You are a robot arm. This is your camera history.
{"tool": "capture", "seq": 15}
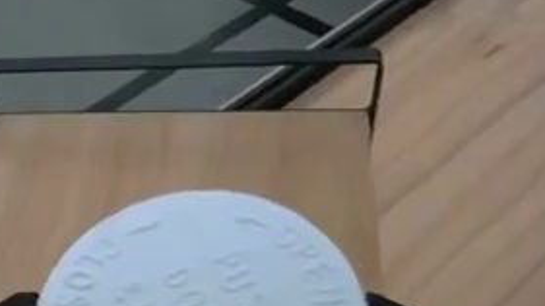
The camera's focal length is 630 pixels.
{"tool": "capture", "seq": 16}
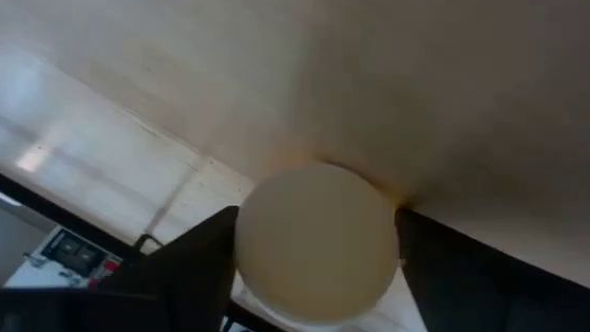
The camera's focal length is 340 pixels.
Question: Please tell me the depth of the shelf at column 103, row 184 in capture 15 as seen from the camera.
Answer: 11.2 in.

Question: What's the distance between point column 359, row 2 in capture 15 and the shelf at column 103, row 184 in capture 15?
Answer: 78.9 in.

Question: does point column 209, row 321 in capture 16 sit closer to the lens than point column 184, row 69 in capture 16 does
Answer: Yes.

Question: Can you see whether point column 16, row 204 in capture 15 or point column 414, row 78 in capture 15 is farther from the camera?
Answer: Point column 414, row 78 in capture 15.

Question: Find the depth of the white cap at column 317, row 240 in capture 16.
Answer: 3.6 in.

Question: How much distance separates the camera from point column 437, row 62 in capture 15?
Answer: 23.0 in.

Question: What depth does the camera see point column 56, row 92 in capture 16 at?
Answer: 5.9 in.

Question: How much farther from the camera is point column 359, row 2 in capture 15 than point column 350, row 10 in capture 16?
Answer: 83.9 in.

